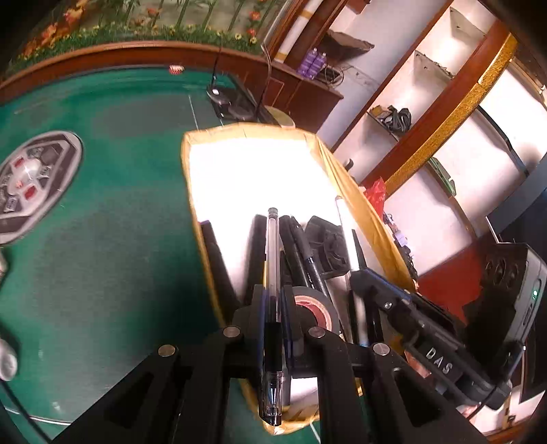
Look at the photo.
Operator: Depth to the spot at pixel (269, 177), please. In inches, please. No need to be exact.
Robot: Approximately 9 inches.
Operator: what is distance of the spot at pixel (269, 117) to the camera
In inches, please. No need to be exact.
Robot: 15 inches.
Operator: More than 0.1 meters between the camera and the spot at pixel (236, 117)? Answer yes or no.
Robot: yes
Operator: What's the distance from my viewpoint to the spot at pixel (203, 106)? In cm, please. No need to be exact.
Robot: 32 centimeters.
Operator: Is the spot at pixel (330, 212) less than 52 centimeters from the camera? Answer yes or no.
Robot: yes
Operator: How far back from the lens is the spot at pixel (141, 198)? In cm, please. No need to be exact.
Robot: Roughly 18 centimeters from the viewpoint.
